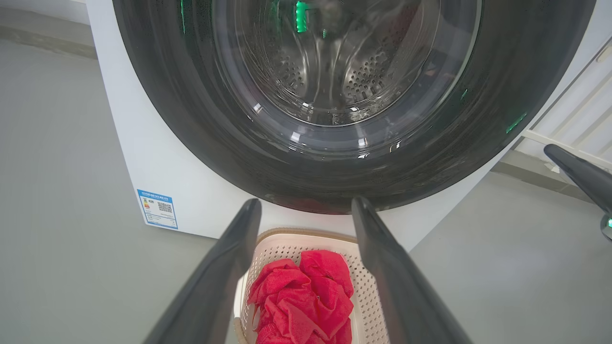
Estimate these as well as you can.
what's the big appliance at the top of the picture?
a front-loading washing machine
i need the depth for the point at x=306, y=296
Give it in m. Roughly is fine.
0.38m
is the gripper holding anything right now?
no, it looks empty
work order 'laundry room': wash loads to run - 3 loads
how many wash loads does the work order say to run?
the work order says to run 3 loads.
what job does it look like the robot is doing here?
doing laundry
Given 0.56m, is the surface at x=564, y=136 nearer the camera than that?
No
